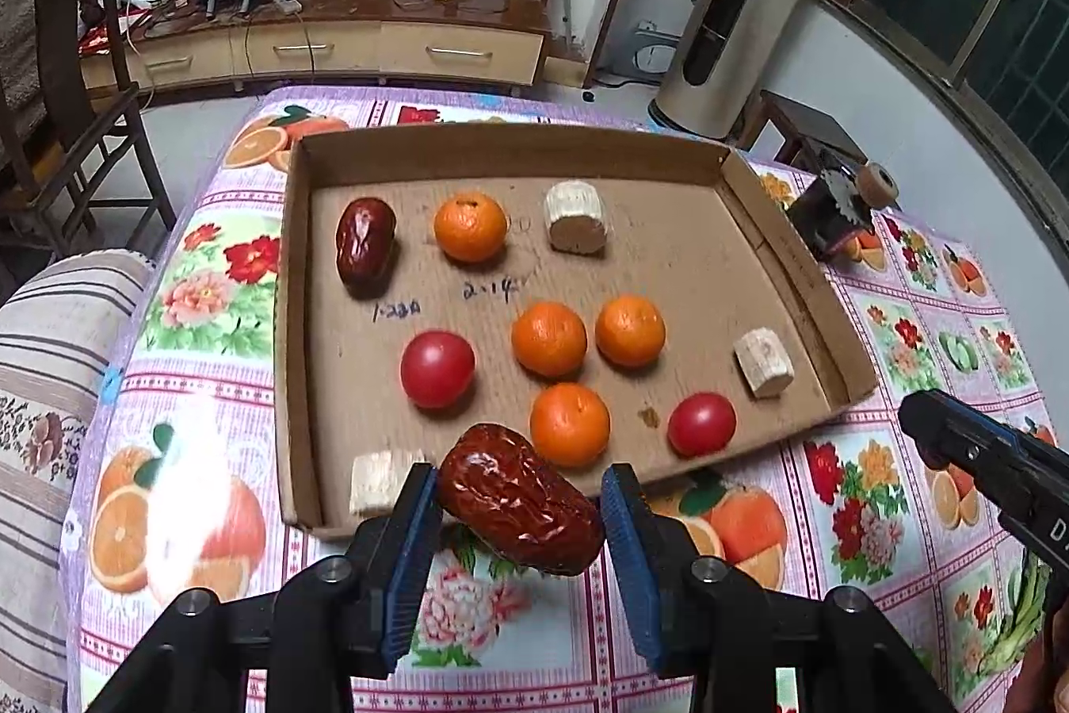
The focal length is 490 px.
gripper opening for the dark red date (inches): 1
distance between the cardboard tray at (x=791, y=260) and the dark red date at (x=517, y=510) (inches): 11
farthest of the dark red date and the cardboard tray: cardboard tray
